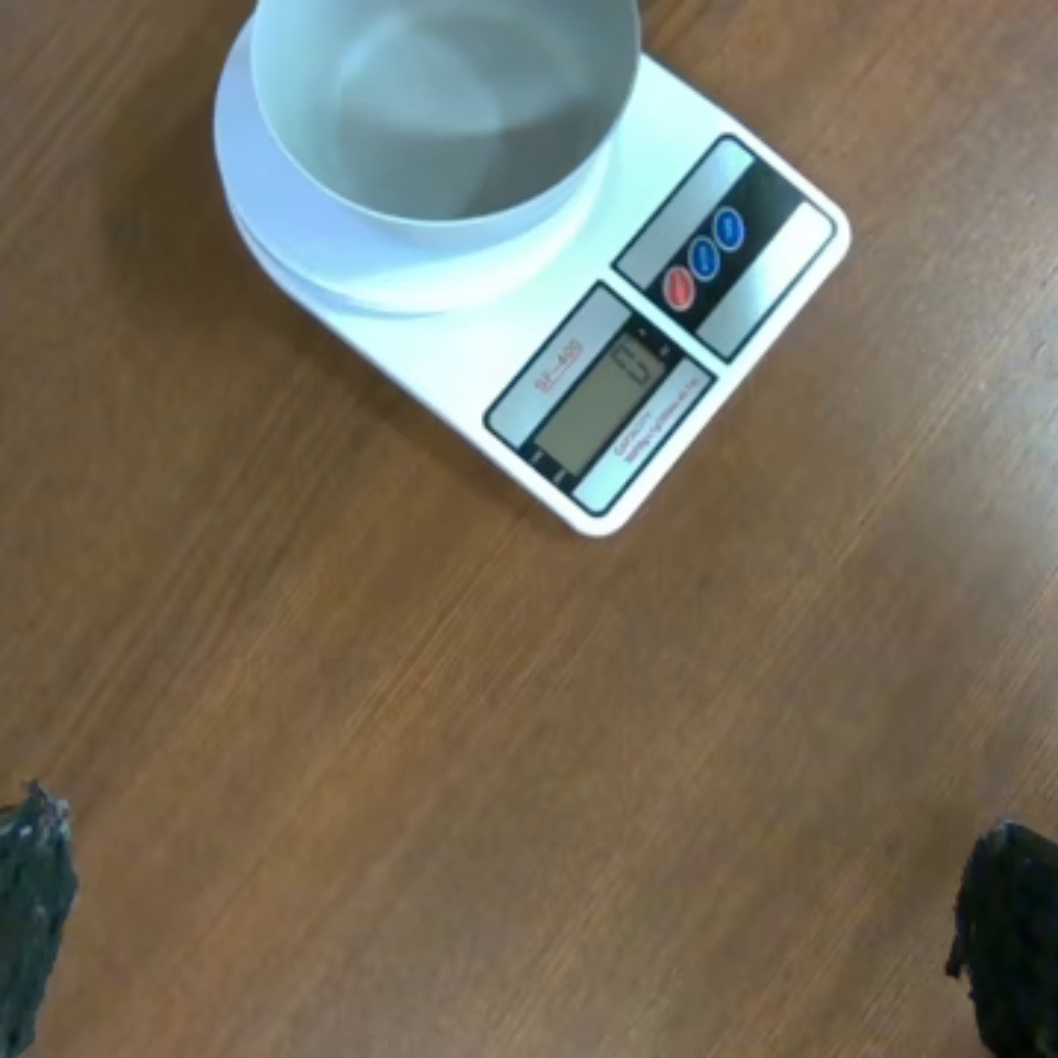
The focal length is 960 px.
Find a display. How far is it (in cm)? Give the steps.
Location: (577, 430)
Endpoints: (556, 457), (649, 347)
Apparent span = √((649 - 556)² + (457 - 347)²) = 144 px
Actual span ≈ 5.2 cm
Distance = focal length · actual span / apparent span = 960 · 5.2 / 144 = 34.7 cm
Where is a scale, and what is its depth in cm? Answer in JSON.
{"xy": [577, 336], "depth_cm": 34.1}
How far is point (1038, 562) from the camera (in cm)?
34.5
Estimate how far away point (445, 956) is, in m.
0.333
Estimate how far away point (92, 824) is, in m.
0.344
